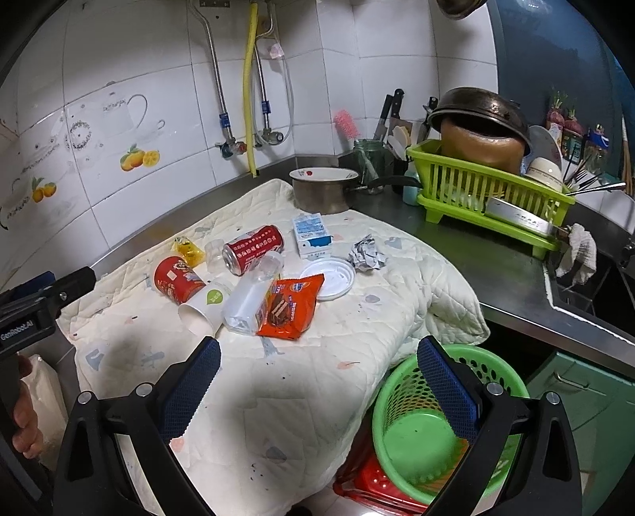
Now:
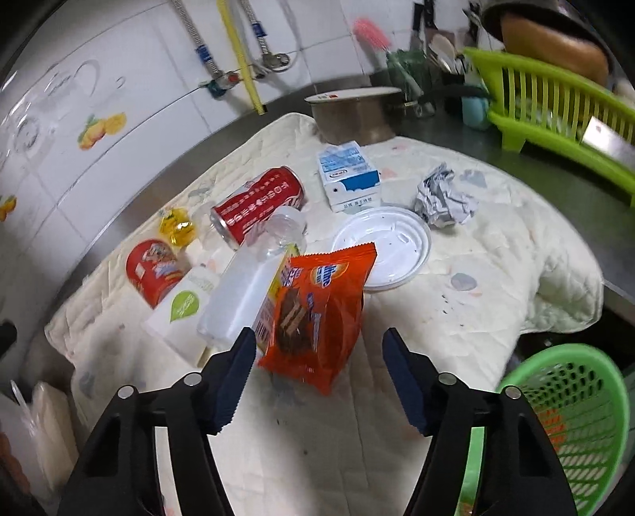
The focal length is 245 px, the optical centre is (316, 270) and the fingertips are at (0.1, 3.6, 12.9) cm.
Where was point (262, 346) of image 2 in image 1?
[259, 324]
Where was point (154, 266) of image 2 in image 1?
[184, 273]
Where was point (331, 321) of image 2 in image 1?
[300, 307]
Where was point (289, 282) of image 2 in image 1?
[277, 291]
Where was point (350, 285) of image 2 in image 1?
[310, 293]
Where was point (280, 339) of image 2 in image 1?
[270, 319]
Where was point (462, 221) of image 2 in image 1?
[373, 266]
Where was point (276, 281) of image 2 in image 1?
[269, 291]
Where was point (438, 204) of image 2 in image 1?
[360, 257]
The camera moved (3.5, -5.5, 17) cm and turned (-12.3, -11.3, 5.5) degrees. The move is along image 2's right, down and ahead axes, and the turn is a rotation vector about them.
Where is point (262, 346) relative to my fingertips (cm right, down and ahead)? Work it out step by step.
Match in image 1: (259, 324)
Lens distortion: small
Without the rotation = (259, 324) rotated by (12.3, 11.3, -5.5) degrees = (312, 273)
Disparity in y = 273 - 346 = -73 px
Pixels from centre = 273 - 270 = 3 px
Depth = (focal length × move down - pixels from centre × move ahead) / disparity = (245 × (-5.5) - 3 × 17) / (-73) = (-1347.5 - 51) / (-73) = -1398.5 / (-73) = 19.2 cm
Right of the camera ≈ -4.5 cm
Down from the camera ≈ 6.3 cm
From the fingertips = (right, down, depth) - fingertips = (-4.5, 6.3, 19.2) - (0.1, 3.6, 12.9) = (-4.6, 2.7, 6.3) cm
Between the fingers? no
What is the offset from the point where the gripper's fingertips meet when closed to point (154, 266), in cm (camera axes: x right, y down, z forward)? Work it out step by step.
Match in image 1: (184, 273)
Lens distortion: too large to triangulate
Estimated depth ≈ 23.4 cm
Right of the camera ≈ -18.3 cm
Down from the camera ≈ -0.5 cm
From the fingertips = (right, down, depth) - fingertips = (-18.3, -0.5, 23.4) - (0.1, 3.6, 12.9) = (-18.4, -4.1, 10.5) cm
Between the fingers? no
